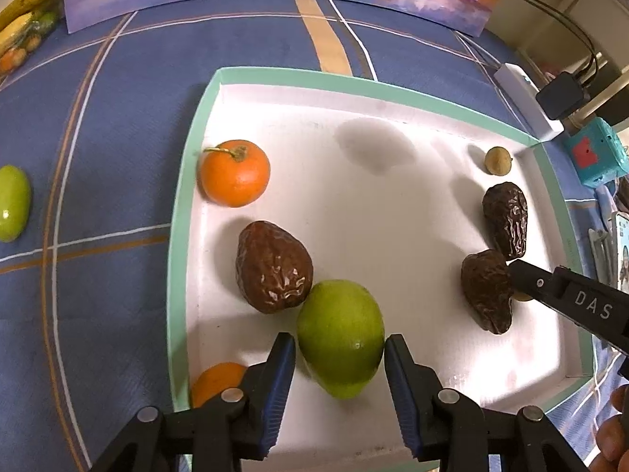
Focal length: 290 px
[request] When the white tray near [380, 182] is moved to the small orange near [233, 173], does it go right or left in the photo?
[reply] left
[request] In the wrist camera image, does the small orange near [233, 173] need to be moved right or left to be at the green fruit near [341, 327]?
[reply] right
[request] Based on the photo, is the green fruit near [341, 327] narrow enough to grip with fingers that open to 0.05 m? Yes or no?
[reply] yes
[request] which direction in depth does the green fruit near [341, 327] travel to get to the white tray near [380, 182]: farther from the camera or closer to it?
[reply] farther
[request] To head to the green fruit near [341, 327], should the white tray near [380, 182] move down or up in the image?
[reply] down
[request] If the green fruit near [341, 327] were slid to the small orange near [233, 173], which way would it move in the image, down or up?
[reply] up
